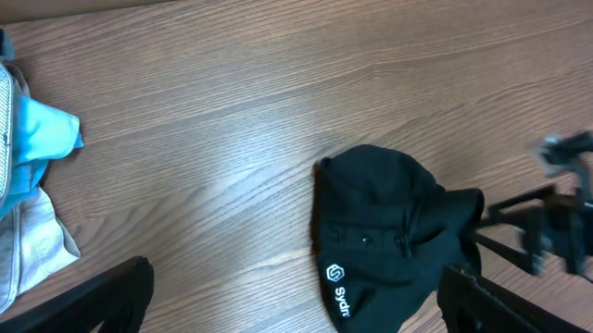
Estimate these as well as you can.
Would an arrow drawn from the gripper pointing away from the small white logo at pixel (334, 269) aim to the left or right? left
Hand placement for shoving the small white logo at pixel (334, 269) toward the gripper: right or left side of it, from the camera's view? right
